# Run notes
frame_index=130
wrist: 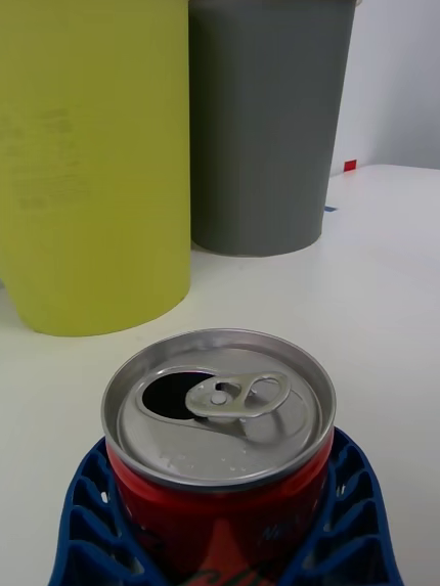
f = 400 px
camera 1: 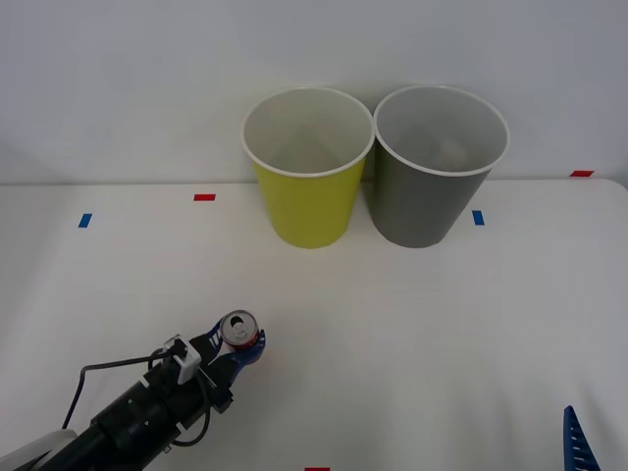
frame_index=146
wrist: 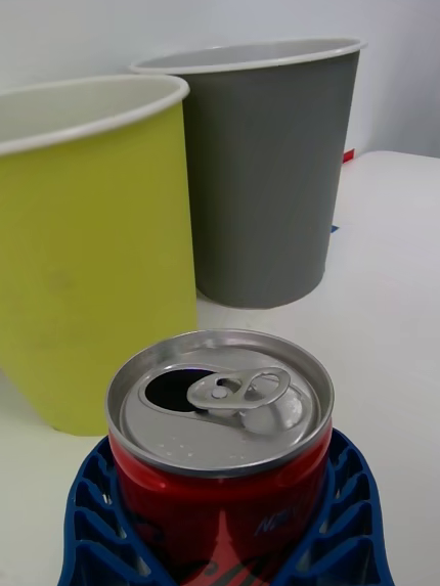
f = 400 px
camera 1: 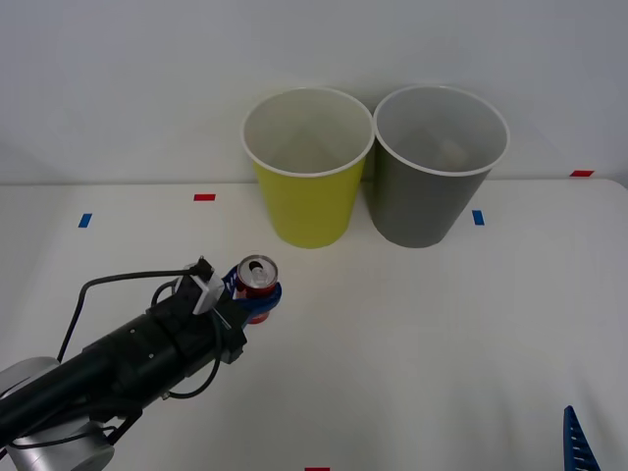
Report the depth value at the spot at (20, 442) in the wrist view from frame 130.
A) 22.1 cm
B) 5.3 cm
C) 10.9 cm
A
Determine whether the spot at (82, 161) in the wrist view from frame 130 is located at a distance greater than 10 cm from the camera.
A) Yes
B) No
A
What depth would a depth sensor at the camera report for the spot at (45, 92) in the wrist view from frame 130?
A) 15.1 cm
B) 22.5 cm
B
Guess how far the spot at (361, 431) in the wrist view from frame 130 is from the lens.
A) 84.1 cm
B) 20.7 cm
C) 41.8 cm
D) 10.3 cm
B
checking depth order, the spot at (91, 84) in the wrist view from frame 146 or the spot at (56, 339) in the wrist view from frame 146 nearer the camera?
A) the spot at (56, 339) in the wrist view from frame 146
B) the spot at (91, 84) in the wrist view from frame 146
A
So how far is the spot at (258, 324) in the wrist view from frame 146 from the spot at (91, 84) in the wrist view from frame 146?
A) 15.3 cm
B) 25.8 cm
B
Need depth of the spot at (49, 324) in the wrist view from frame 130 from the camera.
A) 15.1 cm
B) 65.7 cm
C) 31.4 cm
C
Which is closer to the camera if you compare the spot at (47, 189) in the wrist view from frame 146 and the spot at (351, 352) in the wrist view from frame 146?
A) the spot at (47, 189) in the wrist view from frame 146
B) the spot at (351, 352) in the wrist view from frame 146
A
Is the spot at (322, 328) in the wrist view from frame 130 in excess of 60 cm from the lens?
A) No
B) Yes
A
